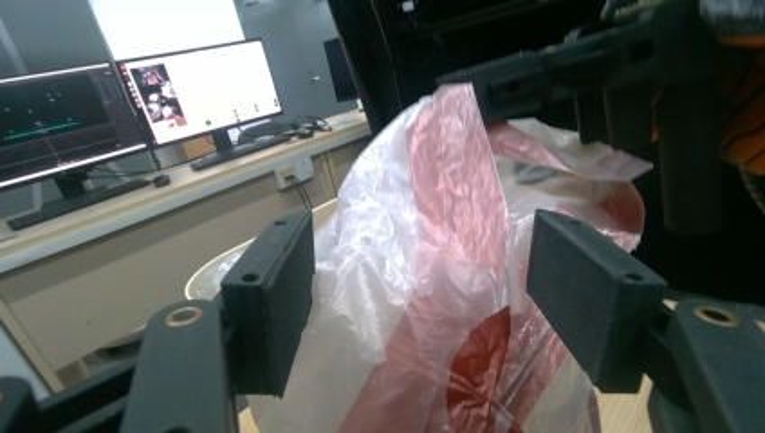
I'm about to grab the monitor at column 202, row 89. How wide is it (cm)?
Roughly 35.2 cm.
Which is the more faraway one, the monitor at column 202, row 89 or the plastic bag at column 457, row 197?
The monitor is further away.
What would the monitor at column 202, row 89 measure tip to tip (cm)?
Probably 58.9 cm.
